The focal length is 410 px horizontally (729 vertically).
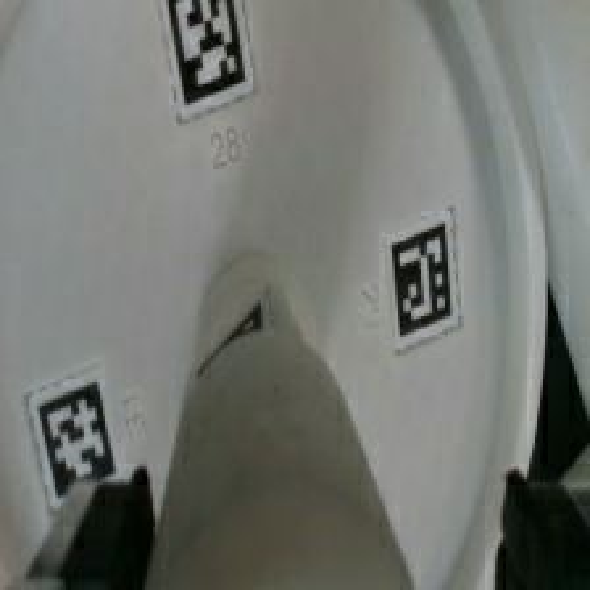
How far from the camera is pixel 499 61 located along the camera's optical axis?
0.14 meters

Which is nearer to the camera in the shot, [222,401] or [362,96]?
[222,401]

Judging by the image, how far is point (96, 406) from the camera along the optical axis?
14.3cm

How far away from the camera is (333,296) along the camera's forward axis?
15.0cm

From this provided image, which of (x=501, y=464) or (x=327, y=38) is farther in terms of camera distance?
(x=501, y=464)

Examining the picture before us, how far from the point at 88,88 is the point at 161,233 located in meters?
0.03

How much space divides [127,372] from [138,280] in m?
0.02

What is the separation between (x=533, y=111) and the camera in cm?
13.7

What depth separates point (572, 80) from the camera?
5.06 inches

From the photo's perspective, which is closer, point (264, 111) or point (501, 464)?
point (264, 111)

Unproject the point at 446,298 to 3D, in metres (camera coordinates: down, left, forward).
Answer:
(0.002, -0.055, 0.156)

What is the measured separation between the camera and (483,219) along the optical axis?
0.15 metres

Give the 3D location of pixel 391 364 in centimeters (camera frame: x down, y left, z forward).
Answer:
(1.6, -3.5, 15.6)

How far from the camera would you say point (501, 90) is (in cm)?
13.8

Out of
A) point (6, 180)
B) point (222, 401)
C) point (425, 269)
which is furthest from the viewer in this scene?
point (425, 269)

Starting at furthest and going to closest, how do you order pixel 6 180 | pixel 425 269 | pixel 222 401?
pixel 425 269 → pixel 6 180 → pixel 222 401

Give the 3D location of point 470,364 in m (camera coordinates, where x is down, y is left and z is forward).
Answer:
(0.016, -0.066, 0.160)

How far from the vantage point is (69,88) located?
13.0 cm

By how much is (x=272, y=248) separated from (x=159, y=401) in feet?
0.16

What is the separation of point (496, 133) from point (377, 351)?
2.34 inches

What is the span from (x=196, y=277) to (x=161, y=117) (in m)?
0.03

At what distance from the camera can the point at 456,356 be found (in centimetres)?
15.9

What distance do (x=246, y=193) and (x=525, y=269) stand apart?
99 mm
